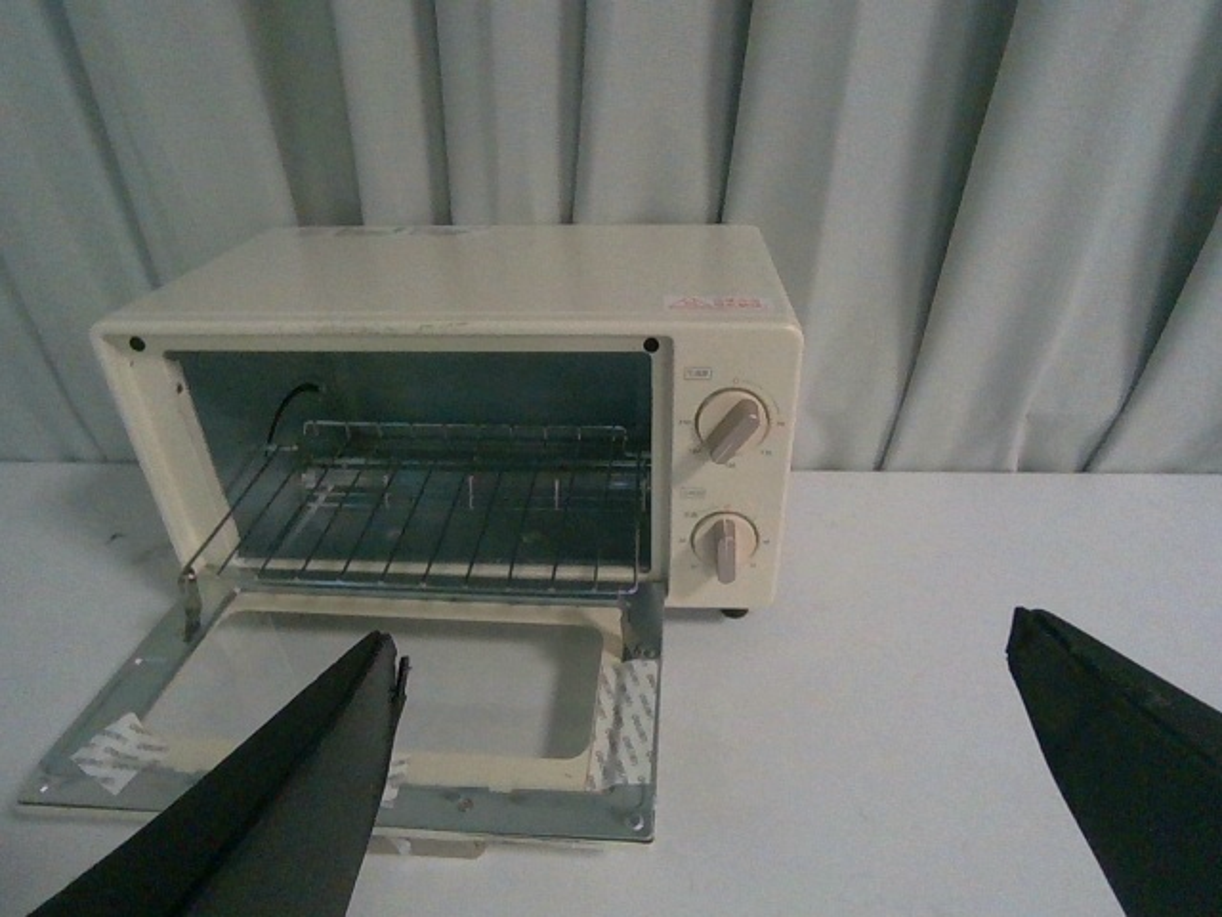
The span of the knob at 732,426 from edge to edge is 3.5 cm.
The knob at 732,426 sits 37.2 cm from the camera.
